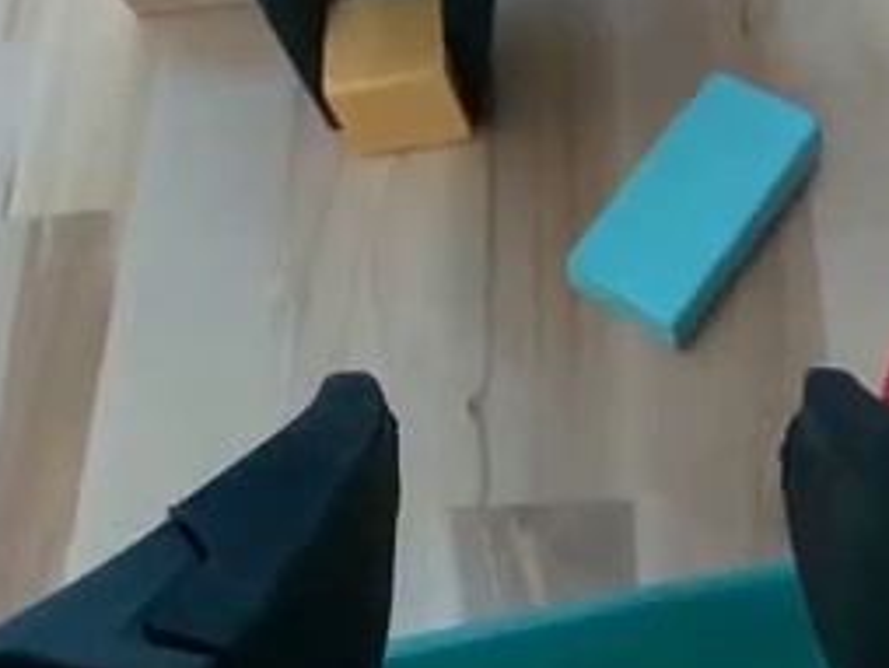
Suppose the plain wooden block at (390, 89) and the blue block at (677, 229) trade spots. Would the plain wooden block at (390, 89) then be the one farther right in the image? yes
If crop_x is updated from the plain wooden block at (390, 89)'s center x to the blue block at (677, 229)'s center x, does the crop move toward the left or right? right
